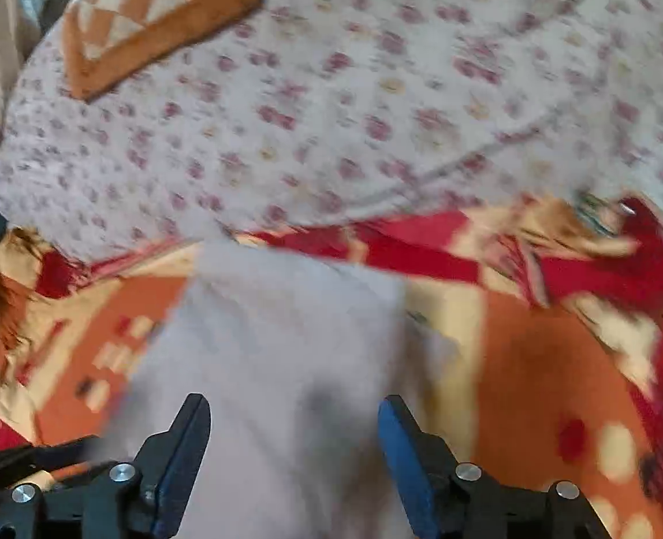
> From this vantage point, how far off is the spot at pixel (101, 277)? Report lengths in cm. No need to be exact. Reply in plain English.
The range from the camera to the spot at pixel (101, 277) is 56 cm.
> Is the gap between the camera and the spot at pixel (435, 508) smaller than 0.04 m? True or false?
False
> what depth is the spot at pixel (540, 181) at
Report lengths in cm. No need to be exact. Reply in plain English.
The spot at pixel (540, 181) is at a depth of 36 cm.
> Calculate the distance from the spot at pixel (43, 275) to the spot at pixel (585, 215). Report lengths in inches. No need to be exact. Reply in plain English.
The vector from the spot at pixel (43, 275) to the spot at pixel (585, 215) has a length of 36 in.
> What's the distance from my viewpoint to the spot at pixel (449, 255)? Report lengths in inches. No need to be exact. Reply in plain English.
The spot at pixel (449, 255) has a depth from the camera of 14 in.
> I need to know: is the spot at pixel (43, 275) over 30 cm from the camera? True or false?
True
